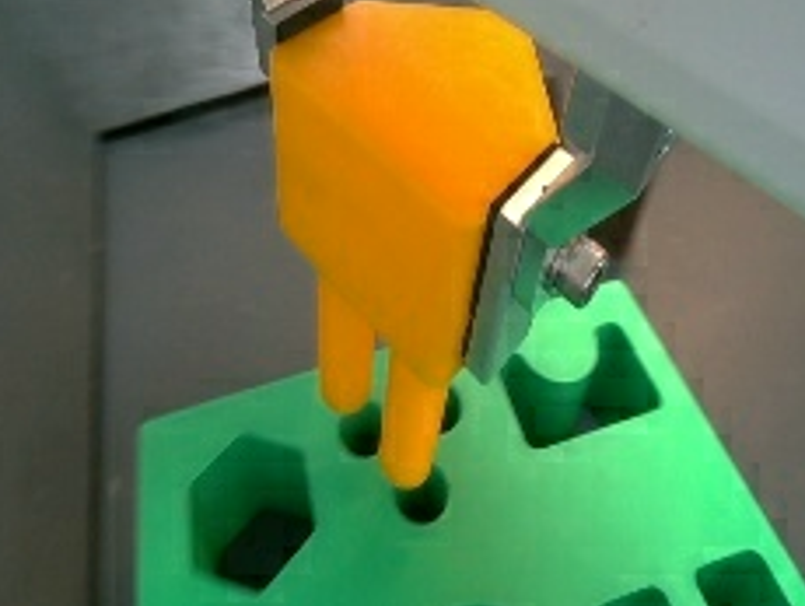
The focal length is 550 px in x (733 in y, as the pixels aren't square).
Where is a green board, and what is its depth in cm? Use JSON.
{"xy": [579, 534], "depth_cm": 20.3}
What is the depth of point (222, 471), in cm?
23.4
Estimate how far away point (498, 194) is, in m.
0.117
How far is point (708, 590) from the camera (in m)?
0.206
